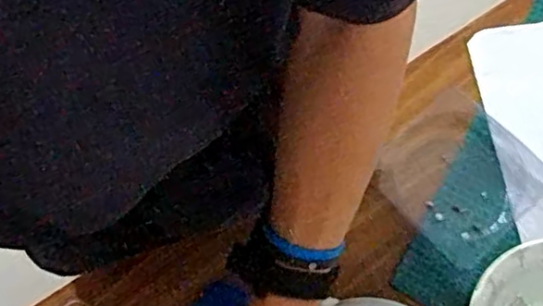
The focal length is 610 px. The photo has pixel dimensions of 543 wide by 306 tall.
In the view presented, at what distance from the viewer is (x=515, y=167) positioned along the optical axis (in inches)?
28.55

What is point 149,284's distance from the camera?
26.25 inches

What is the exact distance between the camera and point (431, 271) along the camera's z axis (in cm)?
68.7

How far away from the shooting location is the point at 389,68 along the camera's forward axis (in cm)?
36.1

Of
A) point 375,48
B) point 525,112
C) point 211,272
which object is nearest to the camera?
point 375,48

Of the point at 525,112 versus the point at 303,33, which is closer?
the point at 303,33

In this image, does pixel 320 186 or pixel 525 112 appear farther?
pixel 525 112

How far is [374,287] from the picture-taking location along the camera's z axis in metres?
0.67

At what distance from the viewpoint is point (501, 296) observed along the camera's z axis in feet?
2.21

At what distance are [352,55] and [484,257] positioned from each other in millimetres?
423

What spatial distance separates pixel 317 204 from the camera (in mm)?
392

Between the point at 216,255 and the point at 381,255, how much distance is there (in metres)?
0.18

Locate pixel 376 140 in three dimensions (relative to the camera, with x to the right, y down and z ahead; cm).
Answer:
(6.4, -0.7, 36.9)

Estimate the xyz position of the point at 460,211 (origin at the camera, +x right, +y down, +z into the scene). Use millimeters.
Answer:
(223, 69, 711)

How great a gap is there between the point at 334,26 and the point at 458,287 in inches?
16.75

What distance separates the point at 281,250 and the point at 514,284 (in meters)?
0.38

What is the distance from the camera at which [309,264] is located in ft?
1.39

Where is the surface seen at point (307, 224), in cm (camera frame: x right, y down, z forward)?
(2.4, 4.7, 40.3)

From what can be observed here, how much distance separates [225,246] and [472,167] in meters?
0.32

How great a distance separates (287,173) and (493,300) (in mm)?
391

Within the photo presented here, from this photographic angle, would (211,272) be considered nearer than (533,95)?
Yes

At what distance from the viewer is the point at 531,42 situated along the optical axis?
792 mm

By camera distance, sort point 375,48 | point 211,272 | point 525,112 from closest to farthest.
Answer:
point 375,48 → point 211,272 → point 525,112
